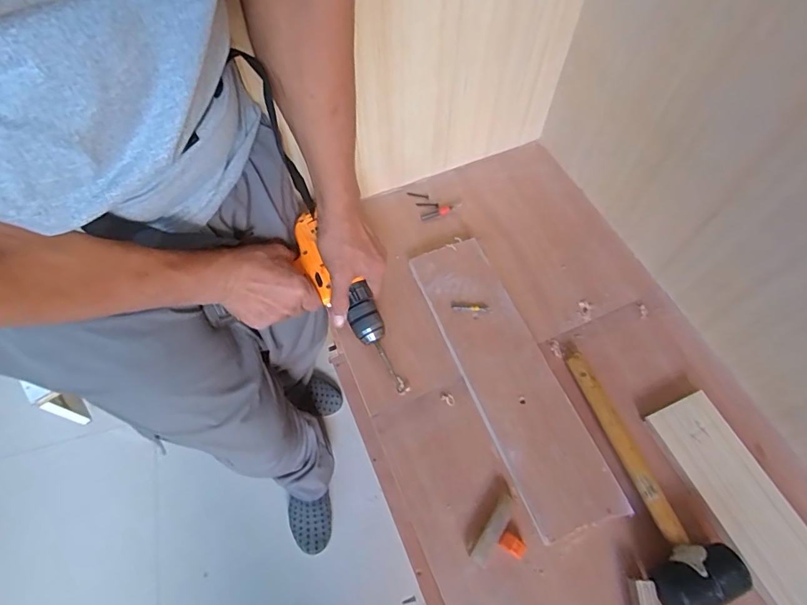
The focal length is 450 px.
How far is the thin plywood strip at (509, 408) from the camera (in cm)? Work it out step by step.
Edges: (438, 249), (587, 526)
Real span ≈ 39.4 cm
Apparent span = √((587 - 438)² + (526 - 249)²) = 315 px
Distance from the camera = focal length · real span / apparent span = 450 · 39.4 / 315 = 56.3 cm
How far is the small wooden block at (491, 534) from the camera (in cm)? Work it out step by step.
Edges: (511, 499), (475, 563)
Real span ≈ 7.8 cm
Apparent span = √((511 - 475)² + (563 - 499)²) = 73 px
Distance from the camera = focal length · real span / apparent span = 450 · 7.8 / 73 = 48.1 cm
